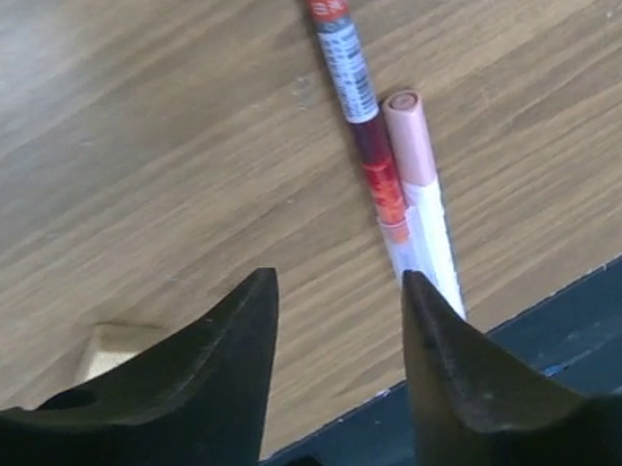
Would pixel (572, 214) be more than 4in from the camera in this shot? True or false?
true
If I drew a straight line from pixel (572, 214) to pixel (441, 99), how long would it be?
3.8in
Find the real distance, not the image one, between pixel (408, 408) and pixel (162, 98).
8.2in
